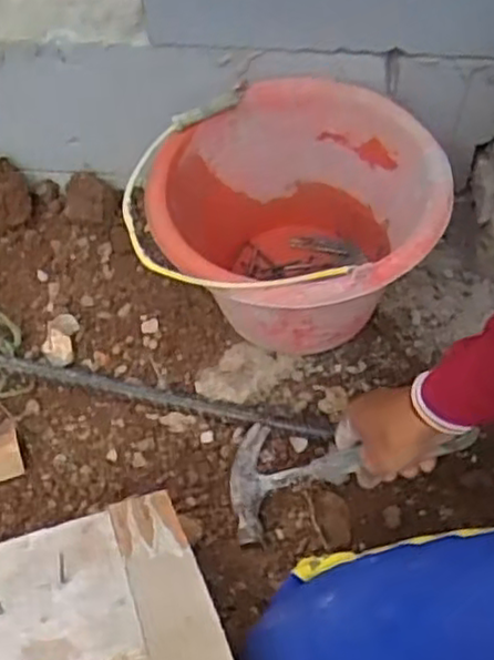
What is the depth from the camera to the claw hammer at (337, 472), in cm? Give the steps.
Edge pixels: (239, 540), (478, 431)
Actual span parallel to the image plane ~ 25.1 cm
Apparent span = sqrt((478 - 239)**2 + (540 - 431)**2) = 263 px
Focal length ~ 780 px
Distance = focal length * actual span / apparent span = 780 * 25.1 / 263 = 74.4 cm
